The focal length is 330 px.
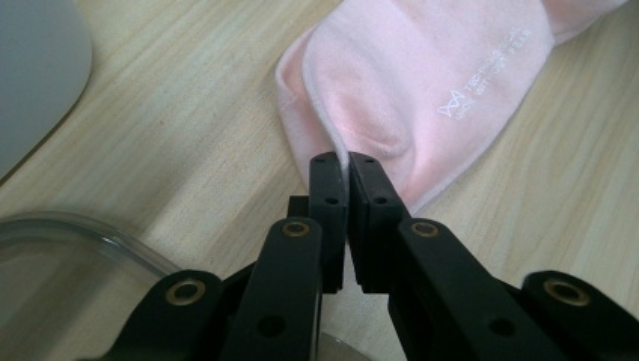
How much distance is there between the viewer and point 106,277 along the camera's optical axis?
9.8 cm

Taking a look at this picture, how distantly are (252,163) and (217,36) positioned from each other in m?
0.052

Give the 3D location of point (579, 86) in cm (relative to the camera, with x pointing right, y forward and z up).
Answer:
(12.3, 15.3, 4.4)

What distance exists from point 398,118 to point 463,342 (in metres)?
0.080

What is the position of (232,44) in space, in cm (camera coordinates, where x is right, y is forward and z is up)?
(-3.3, 12.4, 5.2)

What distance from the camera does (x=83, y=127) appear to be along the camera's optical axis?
4.22 inches

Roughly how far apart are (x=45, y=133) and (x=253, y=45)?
75 mm

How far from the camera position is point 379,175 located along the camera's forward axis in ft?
0.289

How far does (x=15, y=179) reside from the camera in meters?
0.100

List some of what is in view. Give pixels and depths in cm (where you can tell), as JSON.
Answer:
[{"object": "clear tray", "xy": [68, 229]}, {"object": "pink sock", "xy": [422, 83], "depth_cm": 12.3}]

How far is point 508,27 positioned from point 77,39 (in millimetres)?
162

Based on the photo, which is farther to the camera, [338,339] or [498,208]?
[498,208]

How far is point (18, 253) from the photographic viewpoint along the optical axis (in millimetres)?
95

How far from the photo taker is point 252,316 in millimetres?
50

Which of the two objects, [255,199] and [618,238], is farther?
[618,238]

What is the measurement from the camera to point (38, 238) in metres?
0.096

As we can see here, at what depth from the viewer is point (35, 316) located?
9.3 cm

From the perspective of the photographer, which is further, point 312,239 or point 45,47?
point 45,47
